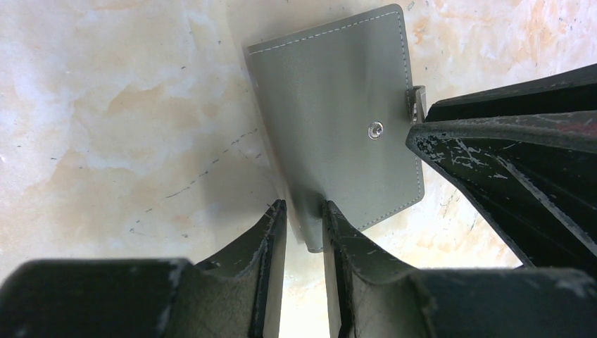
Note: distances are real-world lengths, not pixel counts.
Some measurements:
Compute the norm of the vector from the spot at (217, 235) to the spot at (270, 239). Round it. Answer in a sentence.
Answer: A string stretched from the spot at (217, 235) to the spot at (270, 239) would measure 5 cm.
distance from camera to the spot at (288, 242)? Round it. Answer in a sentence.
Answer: The distance from the camera to the spot at (288, 242) is 16 cm.
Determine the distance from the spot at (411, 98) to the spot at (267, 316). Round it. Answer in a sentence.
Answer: Between the spot at (411, 98) and the spot at (267, 316), the distance is 12 cm.
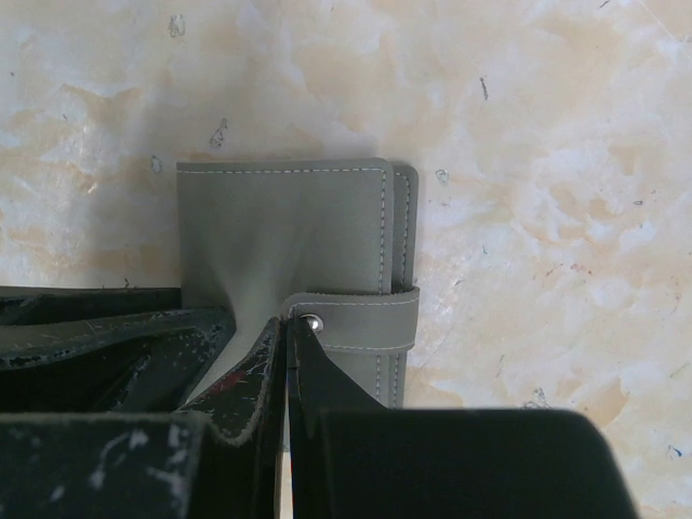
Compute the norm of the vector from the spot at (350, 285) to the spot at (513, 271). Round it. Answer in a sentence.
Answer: A string stretched from the spot at (350, 285) to the spot at (513, 271) would measure 6 cm.
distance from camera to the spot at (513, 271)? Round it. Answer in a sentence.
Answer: The distance from the camera to the spot at (513, 271) is 17 cm.
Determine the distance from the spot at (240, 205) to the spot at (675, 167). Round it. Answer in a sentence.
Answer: Between the spot at (240, 205) and the spot at (675, 167), the distance is 15 cm.
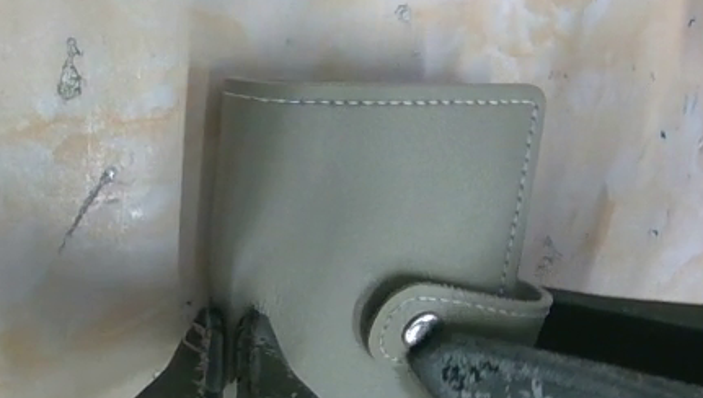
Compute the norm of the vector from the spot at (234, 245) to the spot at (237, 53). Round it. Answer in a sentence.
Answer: A string stretched from the spot at (234, 245) to the spot at (237, 53) would measure 4 cm.
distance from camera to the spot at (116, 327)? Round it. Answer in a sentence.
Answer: The distance from the camera to the spot at (116, 327) is 13 cm.
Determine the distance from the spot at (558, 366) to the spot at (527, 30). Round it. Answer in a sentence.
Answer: Between the spot at (558, 366) and the spot at (527, 30), the distance is 9 cm.
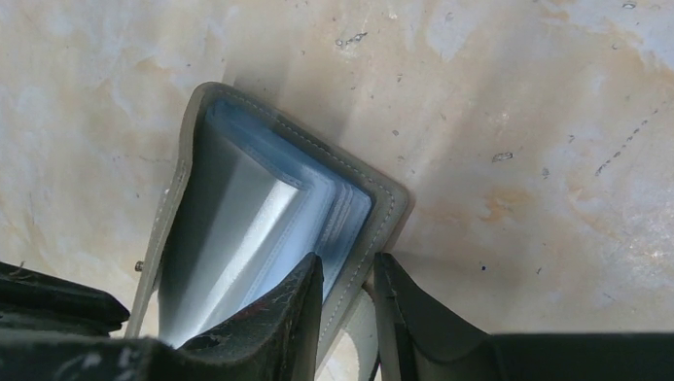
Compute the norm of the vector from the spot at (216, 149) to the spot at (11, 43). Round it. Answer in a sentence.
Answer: A string stretched from the spot at (216, 149) to the spot at (11, 43) would measure 16 cm.
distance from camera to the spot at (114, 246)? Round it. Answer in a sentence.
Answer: The distance from the camera to the spot at (114, 246) is 23 cm.
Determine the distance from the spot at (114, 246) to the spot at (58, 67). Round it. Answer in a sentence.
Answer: Between the spot at (114, 246) and the spot at (58, 67), the distance is 9 cm.
